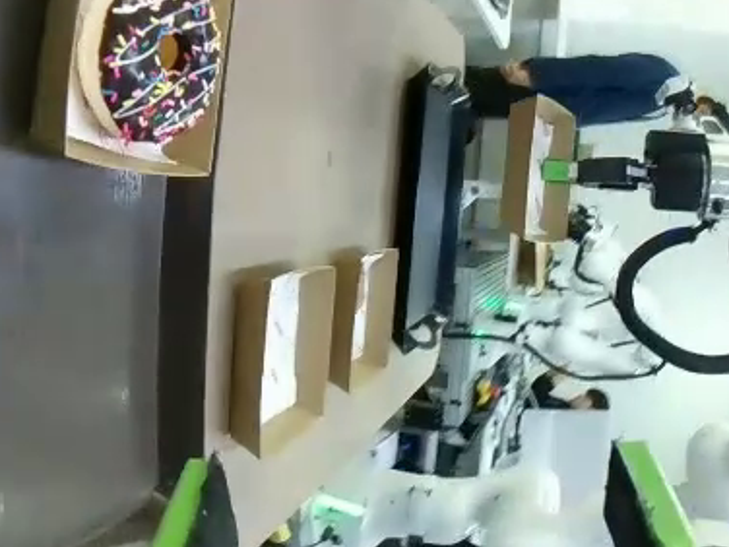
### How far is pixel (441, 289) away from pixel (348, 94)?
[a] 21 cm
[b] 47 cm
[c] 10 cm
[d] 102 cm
[b] 47 cm

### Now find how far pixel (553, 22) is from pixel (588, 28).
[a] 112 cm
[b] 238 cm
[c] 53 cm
[c] 53 cm

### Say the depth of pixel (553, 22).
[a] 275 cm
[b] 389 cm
[b] 389 cm

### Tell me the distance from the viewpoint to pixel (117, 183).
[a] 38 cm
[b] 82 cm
[a] 38 cm

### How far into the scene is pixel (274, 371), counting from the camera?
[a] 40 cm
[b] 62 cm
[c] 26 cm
[b] 62 cm

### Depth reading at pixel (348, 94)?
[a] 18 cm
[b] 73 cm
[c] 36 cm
[b] 73 cm

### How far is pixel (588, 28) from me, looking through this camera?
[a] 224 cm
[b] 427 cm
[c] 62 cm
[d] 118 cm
[b] 427 cm

